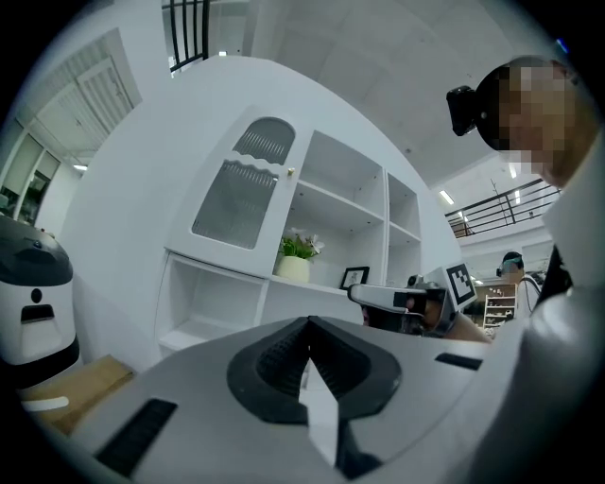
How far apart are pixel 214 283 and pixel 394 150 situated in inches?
74.51

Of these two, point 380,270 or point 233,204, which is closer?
point 233,204

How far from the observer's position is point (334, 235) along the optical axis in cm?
71.0

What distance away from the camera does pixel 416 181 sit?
1230 millimetres

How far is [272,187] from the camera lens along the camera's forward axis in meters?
0.404

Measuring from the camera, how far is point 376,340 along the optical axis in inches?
2.69

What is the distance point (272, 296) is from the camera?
1.929 ft

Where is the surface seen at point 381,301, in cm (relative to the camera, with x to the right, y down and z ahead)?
(9.9, 7.6, 16.6)

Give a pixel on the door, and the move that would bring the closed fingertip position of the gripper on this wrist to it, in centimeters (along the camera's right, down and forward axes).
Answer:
(241, 195), offset (-18.9, -19.1, 26.6)

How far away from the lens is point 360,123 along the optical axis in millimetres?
1127

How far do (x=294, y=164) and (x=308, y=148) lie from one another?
28.0cm

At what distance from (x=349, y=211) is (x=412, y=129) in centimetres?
486.3

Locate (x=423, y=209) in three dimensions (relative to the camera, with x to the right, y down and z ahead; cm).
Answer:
(117.6, -33.6, 115.4)

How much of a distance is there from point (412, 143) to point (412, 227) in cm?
470.2

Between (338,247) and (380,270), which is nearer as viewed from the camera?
(380,270)

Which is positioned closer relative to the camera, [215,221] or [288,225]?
[215,221]

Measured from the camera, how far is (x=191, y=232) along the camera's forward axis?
0.311 m

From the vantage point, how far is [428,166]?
11.468ft
